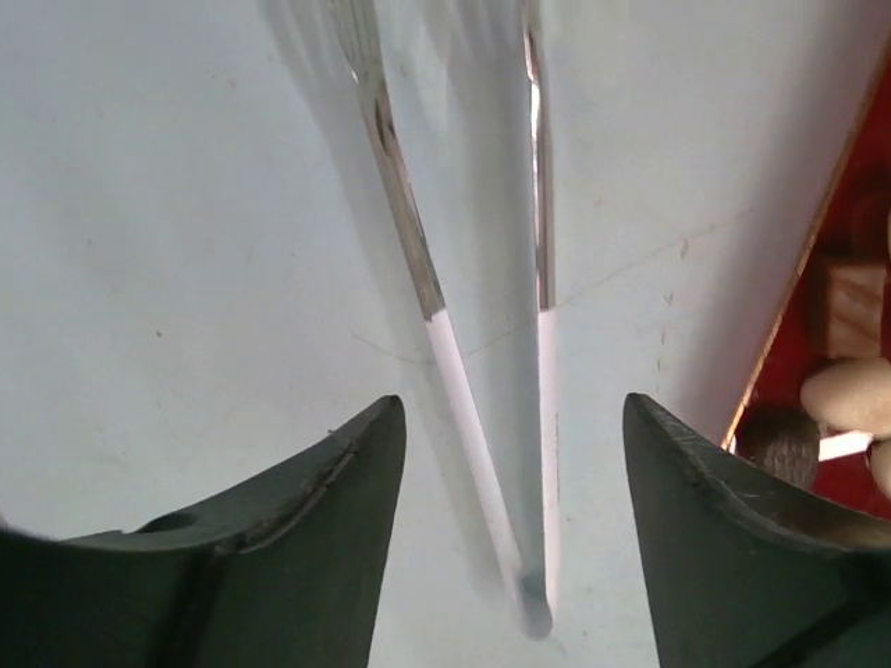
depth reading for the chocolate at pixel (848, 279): 8.0 inches
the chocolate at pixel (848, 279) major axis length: 1.3 inches
